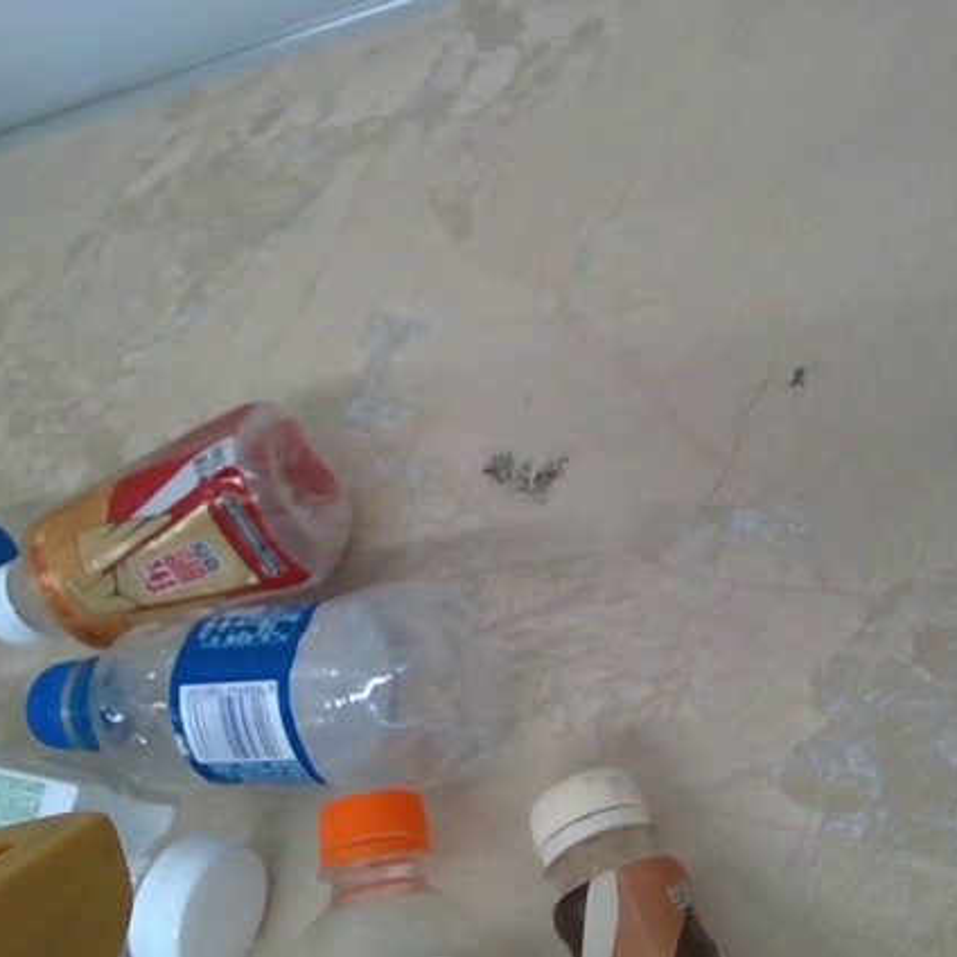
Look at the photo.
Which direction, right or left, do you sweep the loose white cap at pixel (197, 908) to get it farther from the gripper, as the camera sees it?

left

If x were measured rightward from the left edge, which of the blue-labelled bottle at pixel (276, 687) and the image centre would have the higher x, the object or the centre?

the centre

